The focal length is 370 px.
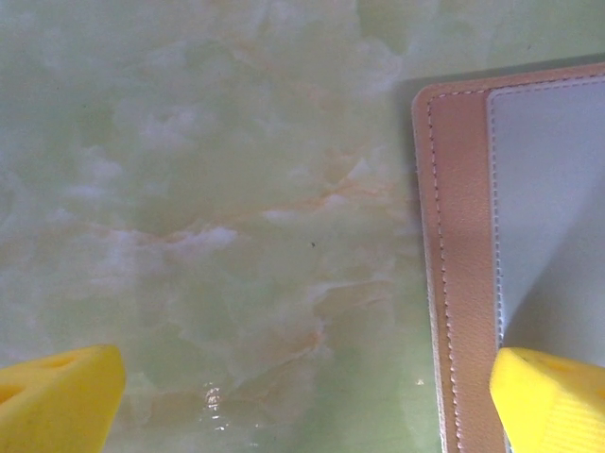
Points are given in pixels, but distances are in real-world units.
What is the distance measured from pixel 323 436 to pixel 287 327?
0.031 metres

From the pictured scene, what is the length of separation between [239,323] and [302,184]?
4.0 centimetres

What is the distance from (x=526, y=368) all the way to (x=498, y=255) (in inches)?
1.11

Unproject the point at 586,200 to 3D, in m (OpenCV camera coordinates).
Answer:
(0.068, -0.006, 0.089)

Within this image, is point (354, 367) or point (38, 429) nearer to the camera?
point (38, 429)

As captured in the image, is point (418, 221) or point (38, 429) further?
point (418, 221)

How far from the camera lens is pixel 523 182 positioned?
92 mm

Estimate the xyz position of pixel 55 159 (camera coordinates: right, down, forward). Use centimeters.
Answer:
(-6.6, -1.8, 9.8)

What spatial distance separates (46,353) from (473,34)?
0.463 feet

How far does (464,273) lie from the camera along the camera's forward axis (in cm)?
9.4

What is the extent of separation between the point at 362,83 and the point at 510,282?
63mm

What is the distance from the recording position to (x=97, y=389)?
0.273 feet

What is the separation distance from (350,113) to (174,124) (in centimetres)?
4.6

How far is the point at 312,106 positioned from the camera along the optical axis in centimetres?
9.6

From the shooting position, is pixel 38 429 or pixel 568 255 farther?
pixel 568 255

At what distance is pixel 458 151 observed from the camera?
94 millimetres

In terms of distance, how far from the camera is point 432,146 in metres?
0.095

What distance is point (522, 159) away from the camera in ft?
0.300

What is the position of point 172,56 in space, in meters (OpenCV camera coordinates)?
(-0.034, -0.045, 0.096)

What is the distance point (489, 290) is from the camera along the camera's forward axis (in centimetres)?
9.4

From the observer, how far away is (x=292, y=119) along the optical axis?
9.6 centimetres
